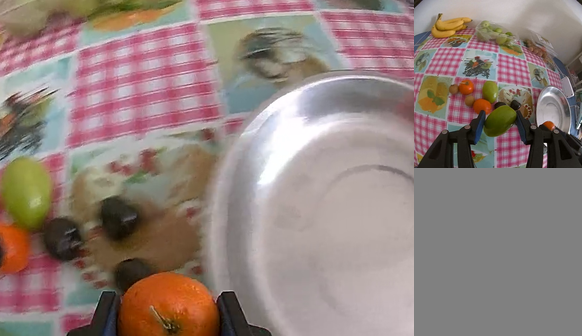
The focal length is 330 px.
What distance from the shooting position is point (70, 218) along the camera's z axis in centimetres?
19.0

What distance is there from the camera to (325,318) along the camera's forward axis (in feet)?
0.540

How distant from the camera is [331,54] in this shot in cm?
26.5

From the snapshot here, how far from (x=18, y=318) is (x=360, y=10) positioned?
42.0 cm

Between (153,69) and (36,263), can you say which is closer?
(36,263)

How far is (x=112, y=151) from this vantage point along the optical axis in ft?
0.763

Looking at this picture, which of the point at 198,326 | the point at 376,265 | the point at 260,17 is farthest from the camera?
the point at 260,17

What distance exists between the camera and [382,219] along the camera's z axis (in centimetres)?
19.1

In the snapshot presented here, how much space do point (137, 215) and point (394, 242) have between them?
16.6 centimetres

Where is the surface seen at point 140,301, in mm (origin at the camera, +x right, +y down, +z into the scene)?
(-22, 45, 101)

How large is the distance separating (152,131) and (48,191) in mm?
87

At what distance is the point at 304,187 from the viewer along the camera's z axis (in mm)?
205

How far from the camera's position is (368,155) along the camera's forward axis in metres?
0.212

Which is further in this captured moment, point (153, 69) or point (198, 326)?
point (153, 69)

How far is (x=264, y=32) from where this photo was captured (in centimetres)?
28.2

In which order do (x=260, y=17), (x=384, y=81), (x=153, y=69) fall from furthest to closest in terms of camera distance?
(x=260, y=17) > (x=153, y=69) > (x=384, y=81)

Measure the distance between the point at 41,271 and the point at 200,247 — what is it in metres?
0.110

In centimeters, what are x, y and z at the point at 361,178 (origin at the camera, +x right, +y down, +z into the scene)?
(10.6, 0.4, 20.5)

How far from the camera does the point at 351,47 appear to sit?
0.268 metres

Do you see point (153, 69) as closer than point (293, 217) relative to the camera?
No

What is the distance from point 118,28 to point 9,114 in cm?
13.9

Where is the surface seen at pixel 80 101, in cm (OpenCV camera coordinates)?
(-10.7, -6.1, 26.3)

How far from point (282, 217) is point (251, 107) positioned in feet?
0.294
